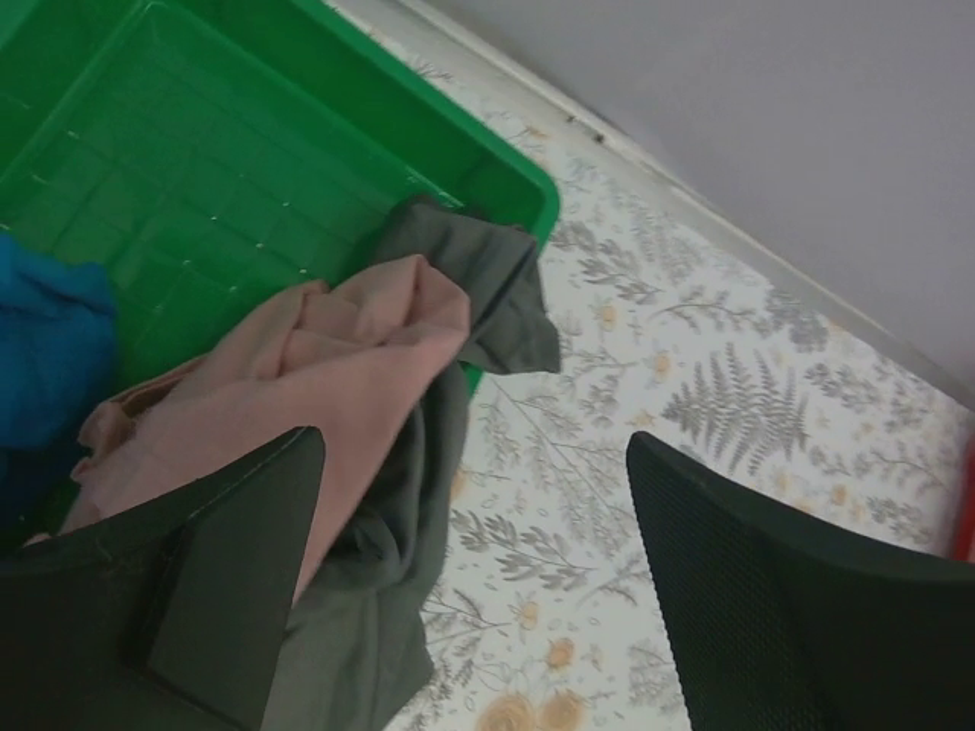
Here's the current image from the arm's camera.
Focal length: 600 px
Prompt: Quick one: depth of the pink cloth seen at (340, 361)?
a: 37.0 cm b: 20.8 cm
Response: b: 20.8 cm

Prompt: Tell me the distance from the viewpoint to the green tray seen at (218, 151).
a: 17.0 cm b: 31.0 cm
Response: b: 31.0 cm

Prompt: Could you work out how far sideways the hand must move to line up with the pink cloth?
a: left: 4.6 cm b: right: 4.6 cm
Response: a: left: 4.6 cm

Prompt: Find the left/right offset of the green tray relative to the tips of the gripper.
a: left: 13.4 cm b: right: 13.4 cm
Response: a: left: 13.4 cm

